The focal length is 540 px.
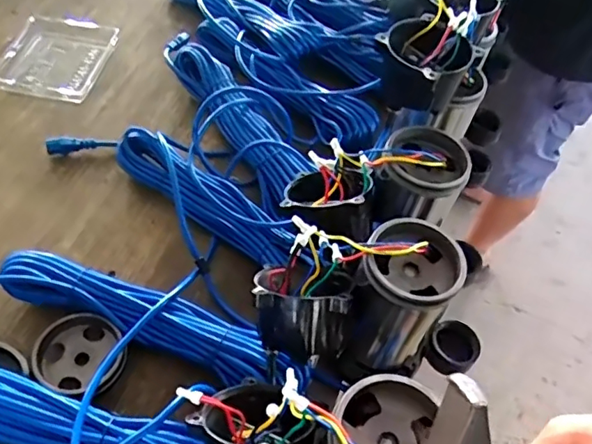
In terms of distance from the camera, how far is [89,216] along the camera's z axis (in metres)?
0.700

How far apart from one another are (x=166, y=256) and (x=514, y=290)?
1366 millimetres

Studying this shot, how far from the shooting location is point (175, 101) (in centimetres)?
83.3

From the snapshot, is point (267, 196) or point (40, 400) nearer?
point (40, 400)

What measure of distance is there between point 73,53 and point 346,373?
688 mm

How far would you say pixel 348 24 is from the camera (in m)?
0.991

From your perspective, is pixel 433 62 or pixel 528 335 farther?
pixel 528 335

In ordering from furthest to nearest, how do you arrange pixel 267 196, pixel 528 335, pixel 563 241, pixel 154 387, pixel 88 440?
pixel 563 241 → pixel 528 335 → pixel 267 196 → pixel 154 387 → pixel 88 440

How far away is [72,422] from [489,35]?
68.3 centimetres

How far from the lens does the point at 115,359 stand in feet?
1.803

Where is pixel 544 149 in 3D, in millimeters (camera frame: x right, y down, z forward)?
(604, -175, 1308)

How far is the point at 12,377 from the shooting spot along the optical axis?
0.502 metres

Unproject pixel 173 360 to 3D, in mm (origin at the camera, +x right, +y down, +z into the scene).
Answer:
(-130, 148, 574)

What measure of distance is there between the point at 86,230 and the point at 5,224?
0.327ft

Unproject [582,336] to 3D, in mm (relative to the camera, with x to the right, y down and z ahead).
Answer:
(887, 355, 1666)

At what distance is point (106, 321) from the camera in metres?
0.583

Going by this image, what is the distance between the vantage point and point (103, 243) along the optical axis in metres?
0.675

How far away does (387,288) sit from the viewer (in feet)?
1.505

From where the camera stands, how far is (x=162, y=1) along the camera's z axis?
1014mm

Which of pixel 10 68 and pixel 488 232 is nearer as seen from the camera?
pixel 10 68

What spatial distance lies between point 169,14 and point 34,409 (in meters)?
0.766

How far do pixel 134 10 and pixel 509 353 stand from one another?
1.357 meters

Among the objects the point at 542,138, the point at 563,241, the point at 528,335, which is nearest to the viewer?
the point at 542,138
